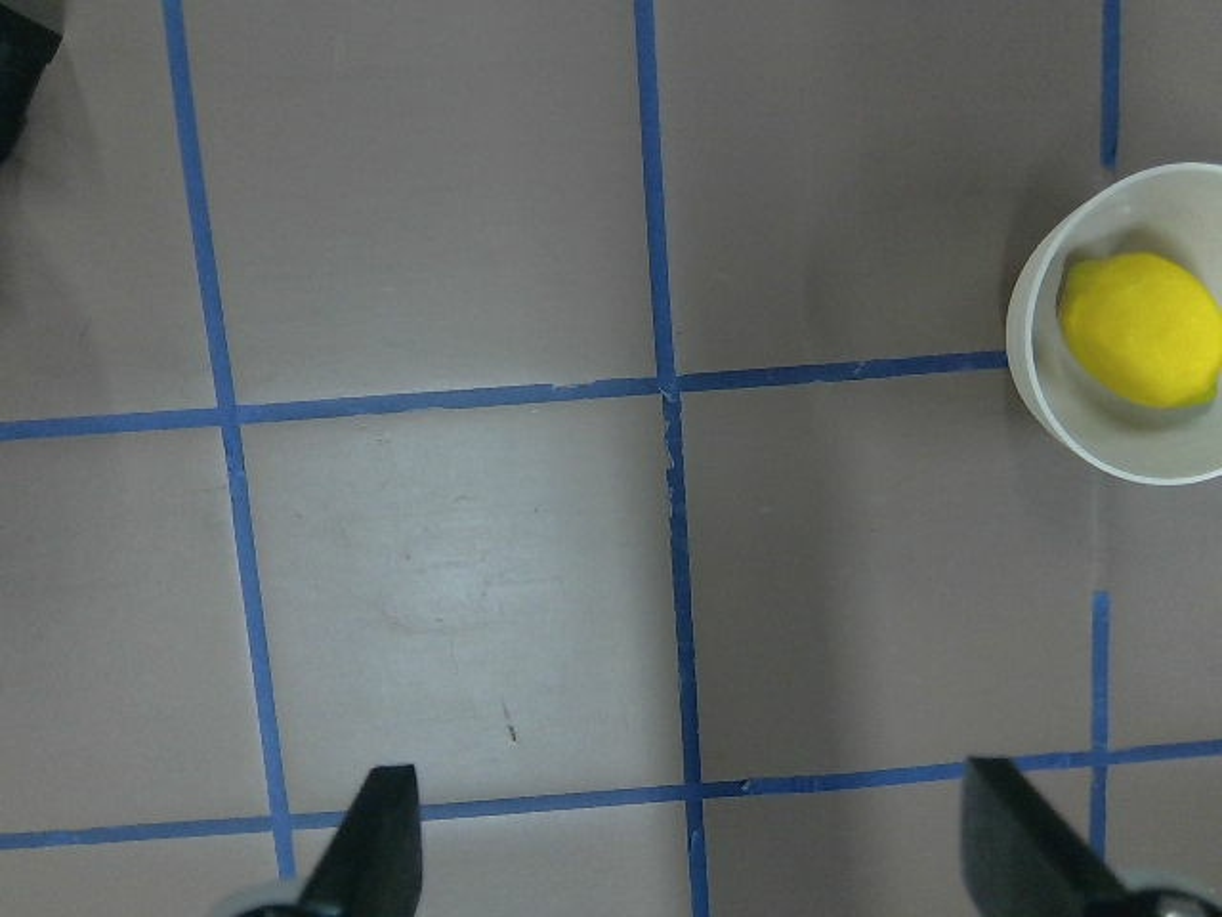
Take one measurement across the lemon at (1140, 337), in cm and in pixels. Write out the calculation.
Actual size ≈ 7.5 cm
Opposite edges: (1140, 253), (1140, 404)
Apparent size = 404 - 253 = 151 px
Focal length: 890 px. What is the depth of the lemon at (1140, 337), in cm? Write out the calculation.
Distance = focal length × actual size / apparent size = 890 × 7.5 / 151 = 44.2 cm
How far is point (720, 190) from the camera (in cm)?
46.7
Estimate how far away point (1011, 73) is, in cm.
46.2
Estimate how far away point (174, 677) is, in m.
0.499
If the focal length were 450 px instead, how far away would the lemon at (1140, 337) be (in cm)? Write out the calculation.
Distance = focal length × actual size / apparent size = 450 × 7.5 / 151 = 22.4 cm
